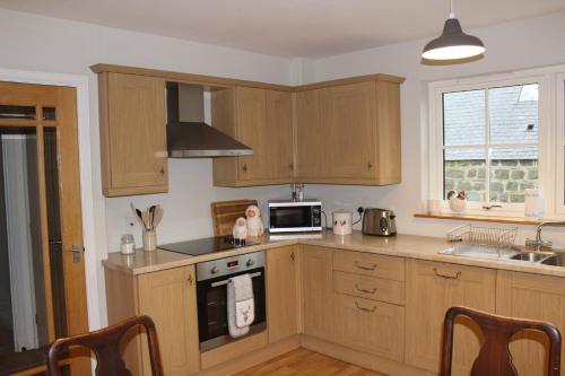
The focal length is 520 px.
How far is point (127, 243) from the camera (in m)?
3.340
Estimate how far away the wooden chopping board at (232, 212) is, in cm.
404.7
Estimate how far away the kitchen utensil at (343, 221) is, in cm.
398.6
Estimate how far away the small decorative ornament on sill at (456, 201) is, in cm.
374.0
